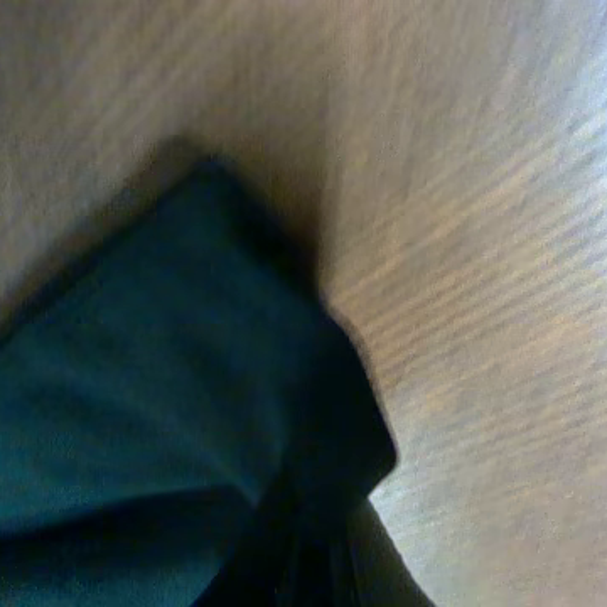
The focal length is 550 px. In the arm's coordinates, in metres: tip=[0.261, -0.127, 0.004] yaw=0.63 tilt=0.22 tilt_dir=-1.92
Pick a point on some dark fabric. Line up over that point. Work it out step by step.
Dark fabric: at (167, 402)
Spot straight below the gripper: (324, 451)
Gap right in the picture ≈ -0.031 m
Gap up in the picture ≈ 0.007 m
Picture right, in the arm's axes = (cos(yaw), sin(yaw)) = (cos(0.63), sin(0.63)) = (0.808, 0.589)
Picture up, in the arm's axes = (-sin(yaw), cos(yaw)) = (-0.589, 0.808)
Move = gap right × picture right + gap up × picture up = -0.031 × (0.808, 0.589) + 0.007 × (-0.589, 0.808) = (-0.029, -0.013) m
New position = tip + move = (0.261, -0.127) + (-0.029, -0.013) = (0.232, -0.140) m
Distance to move = √((-0.029)² + (-0.013)²) = 0.032 m
Lined up before the move (within 0.02 m)? 0.032 ≥ 0.02, so no
